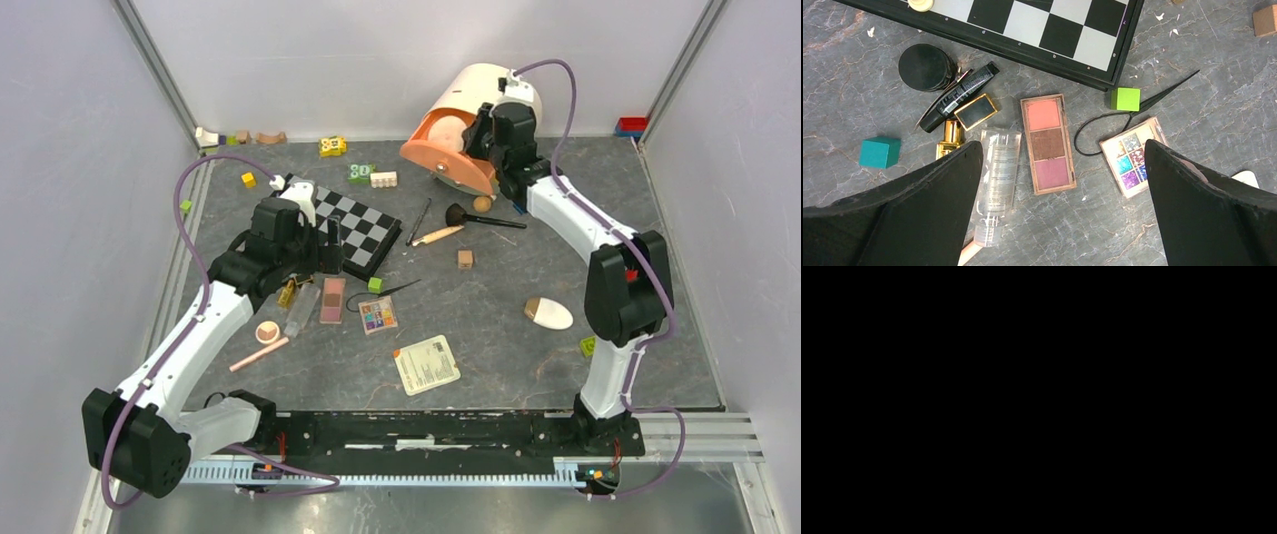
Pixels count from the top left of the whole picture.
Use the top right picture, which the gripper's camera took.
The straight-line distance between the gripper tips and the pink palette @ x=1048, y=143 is 16.0 cm.
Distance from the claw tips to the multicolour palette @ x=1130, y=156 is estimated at 18.9 cm.
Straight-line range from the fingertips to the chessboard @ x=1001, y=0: 18.1 cm.
